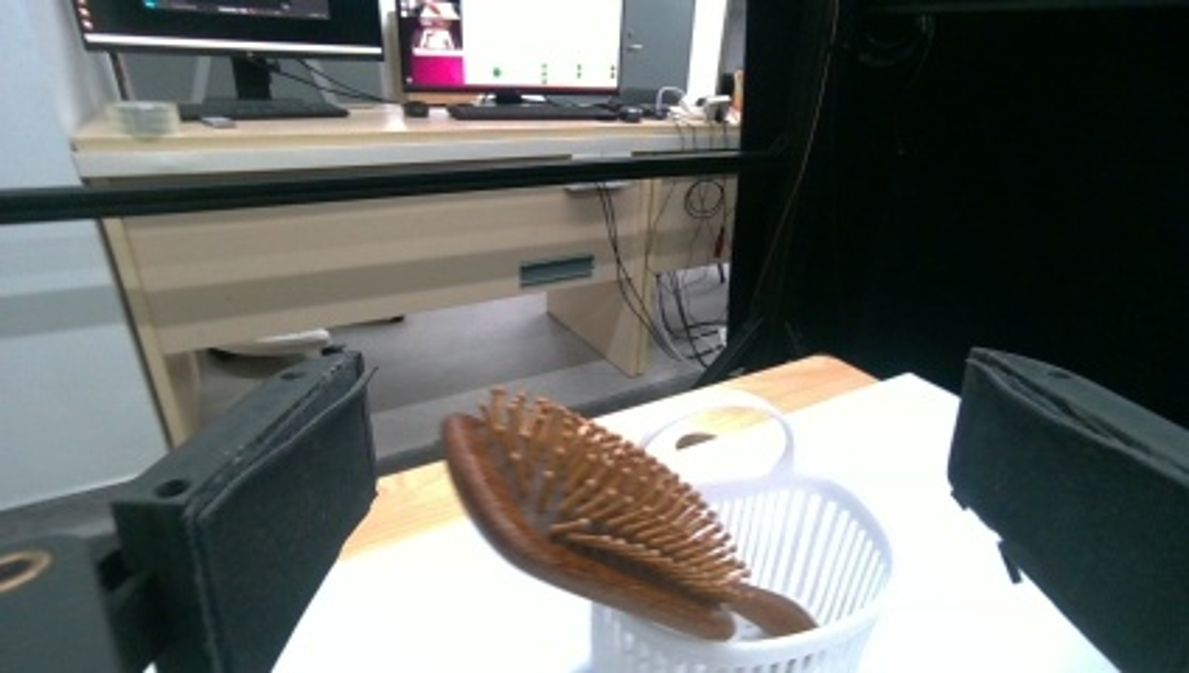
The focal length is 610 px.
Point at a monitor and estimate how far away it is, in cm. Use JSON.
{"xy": [500, 49], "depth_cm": 159.5}
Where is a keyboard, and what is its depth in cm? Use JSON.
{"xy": [279, 107], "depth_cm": 139.2}
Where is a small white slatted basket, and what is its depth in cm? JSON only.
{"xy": [811, 539], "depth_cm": 31.4}
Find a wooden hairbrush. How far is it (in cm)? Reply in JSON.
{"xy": [593, 517], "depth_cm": 18.4}
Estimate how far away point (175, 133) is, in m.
1.090
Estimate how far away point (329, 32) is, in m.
1.450
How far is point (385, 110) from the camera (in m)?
1.519
